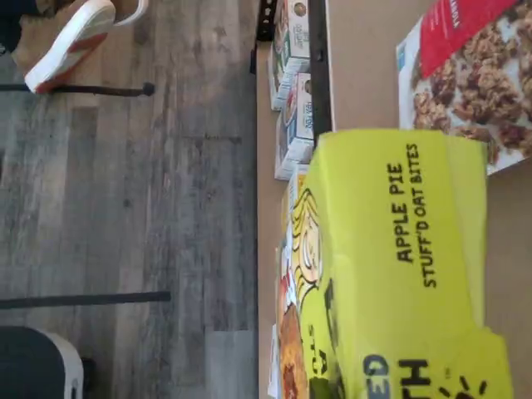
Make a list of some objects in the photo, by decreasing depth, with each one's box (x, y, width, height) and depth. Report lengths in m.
1. black plastic shelf rack: [250, 0, 82, 144], 1.102 m
2. white sneaker: [12, 0, 104, 93], 1.014 m
3. small white food box: [268, 0, 42, 111], 0.891 m
4. small white food box: [274, 73, 39, 107], 0.867 m
5. red granola box: [397, 0, 135, 173], 0.280 m

